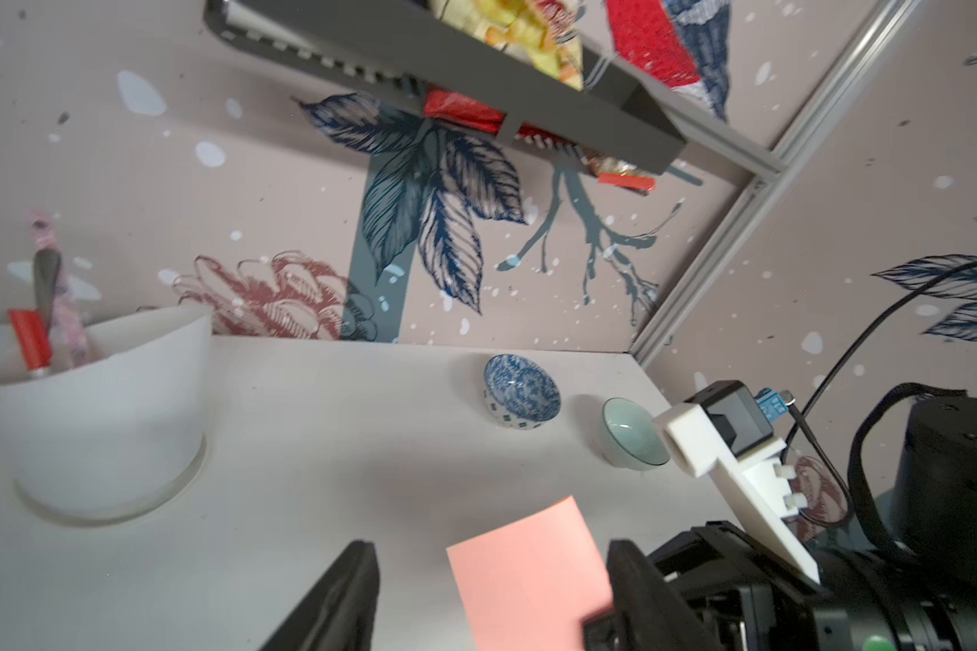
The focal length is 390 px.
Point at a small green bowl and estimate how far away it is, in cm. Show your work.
Pixel: (635, 432)
Endpoints: (612, 398), (642, 471)
Size in the image = √((642 − 612)² + (471 − 398)²) = 79 px
Actual size ≈ 11.3 cm
Depth = focal length × actual size / size in the image = 390 × 11.3 / 79 = 55.8 cm
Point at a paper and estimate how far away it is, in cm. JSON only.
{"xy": [528, 570], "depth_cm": 20.7}
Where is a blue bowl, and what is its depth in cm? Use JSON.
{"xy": [520, 389], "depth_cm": 59.5}
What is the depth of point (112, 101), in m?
0.34
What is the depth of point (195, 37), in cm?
33.2
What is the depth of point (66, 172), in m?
0.35
